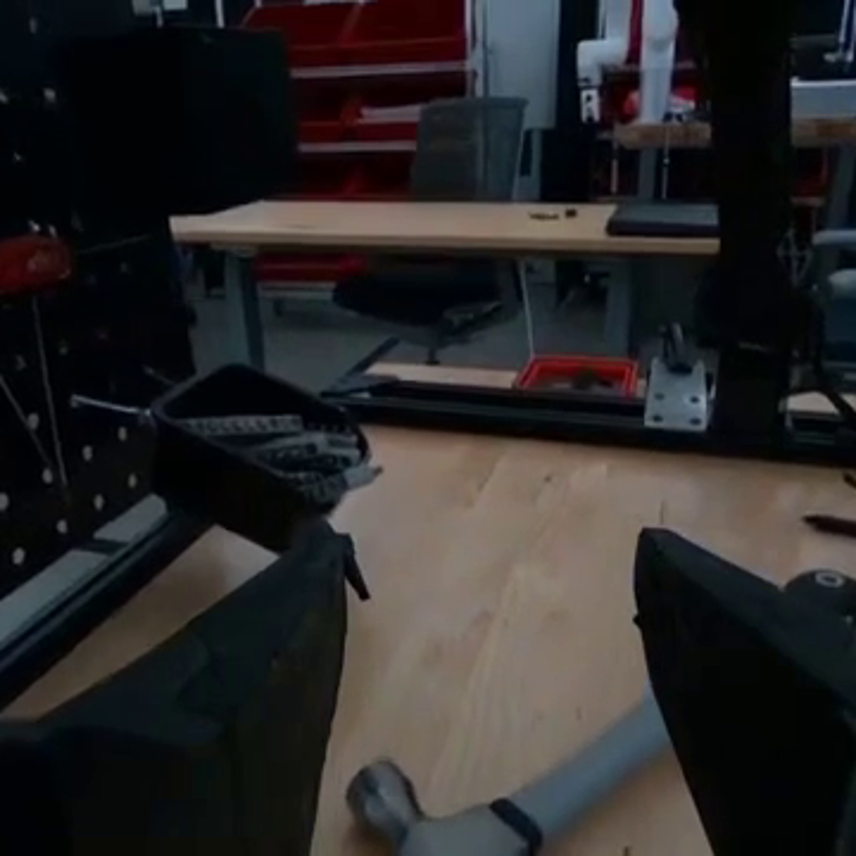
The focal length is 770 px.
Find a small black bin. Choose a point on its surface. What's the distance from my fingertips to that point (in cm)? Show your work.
Where the fingertips would meet: pixel (492, 569), depth: about 11.0 cm
Small black bin: pixel (257, 445), depth: about 44.6 cm
Ahead = object depth - fingertip depth = 44.6 - 11.0 = 33.6 cm
Right of the fingertips: about -10.5 cm
Down from the fingertips: about -1.3 cm
Distance = sqrt(ahead^2 + right^2 + down^2) = sqrt(33.6^2 + (-10.5)^2 + (-1.3)^2) = 35.2 cm
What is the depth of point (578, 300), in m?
3.529
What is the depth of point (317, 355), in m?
3.354
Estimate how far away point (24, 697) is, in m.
0.389
